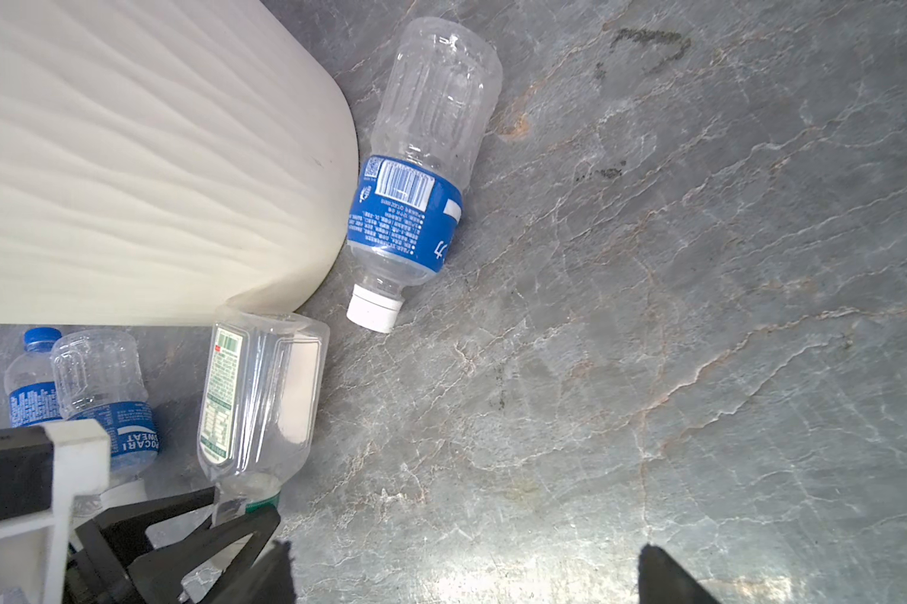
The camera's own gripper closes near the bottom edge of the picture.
Determine the axial distance between the fingertips and the Pocari bottle @ <100, 391>. In mm, please.
=> 248 millimetres
How far should the hand move laterally to line up with the Pocari bottle @ <100, 391>? In mm, please.
=> 329 millimetres left
